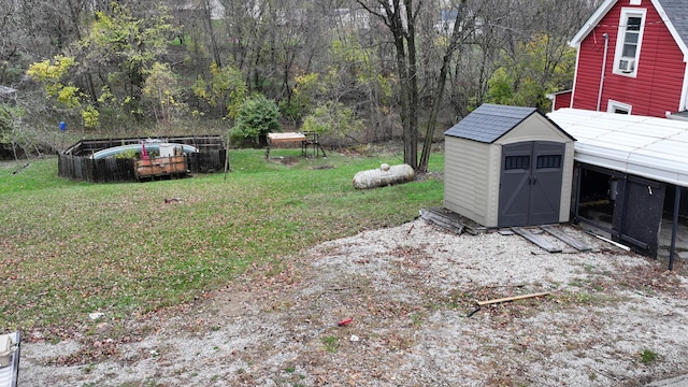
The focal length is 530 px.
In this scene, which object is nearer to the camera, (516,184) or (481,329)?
(481,329)

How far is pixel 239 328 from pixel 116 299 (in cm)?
314

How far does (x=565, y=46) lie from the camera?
32.4 meters

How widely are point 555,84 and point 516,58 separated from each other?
10.0ft

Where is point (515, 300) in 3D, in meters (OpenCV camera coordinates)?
(3.05, 1.90, 9.44)

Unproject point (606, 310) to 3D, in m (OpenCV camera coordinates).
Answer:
(4.53, 2.01, 9.14)

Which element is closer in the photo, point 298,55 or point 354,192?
point 354,192

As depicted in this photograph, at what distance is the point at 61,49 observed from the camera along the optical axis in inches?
1451

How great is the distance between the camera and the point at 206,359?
7.89 metres

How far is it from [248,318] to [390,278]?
2.94 m

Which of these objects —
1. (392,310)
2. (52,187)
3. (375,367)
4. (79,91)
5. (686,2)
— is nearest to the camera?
(375,367)

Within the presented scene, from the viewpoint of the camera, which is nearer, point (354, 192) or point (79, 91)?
point (354, 192)

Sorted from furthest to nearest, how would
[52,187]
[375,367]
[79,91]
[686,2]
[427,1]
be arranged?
1. [79,91]
2. [427,1]
3. [52,187]
4. [686,2]
5. [375,367]

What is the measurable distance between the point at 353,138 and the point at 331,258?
25549mm

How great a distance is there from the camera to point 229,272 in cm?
1162

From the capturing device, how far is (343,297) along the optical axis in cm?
976

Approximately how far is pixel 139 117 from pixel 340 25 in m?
16.6

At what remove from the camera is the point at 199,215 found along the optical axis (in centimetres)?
1647

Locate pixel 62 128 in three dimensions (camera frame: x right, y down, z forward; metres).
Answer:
(-16.70, -3.86, 31.52)

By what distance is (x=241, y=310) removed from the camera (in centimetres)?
962

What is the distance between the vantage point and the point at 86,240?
14211mm

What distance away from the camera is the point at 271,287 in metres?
10.6

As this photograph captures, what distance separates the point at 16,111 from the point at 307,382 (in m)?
10.8
